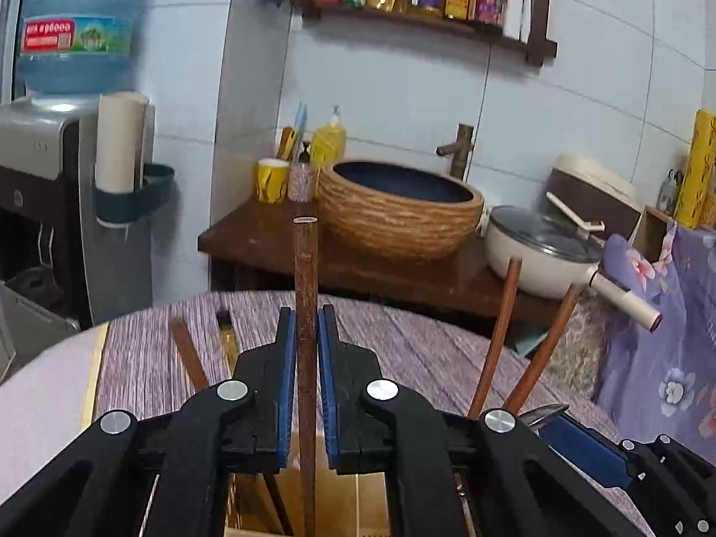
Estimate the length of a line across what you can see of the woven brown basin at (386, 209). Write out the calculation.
True size ≈ 34.4 cm
Opposite edges: (317, 195), (476, 227)
Size in pixels = √((476 - 317)² + (227 - 195)²) = 162 px
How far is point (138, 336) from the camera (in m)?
0.436
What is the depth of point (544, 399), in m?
0.401
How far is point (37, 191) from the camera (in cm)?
56.5
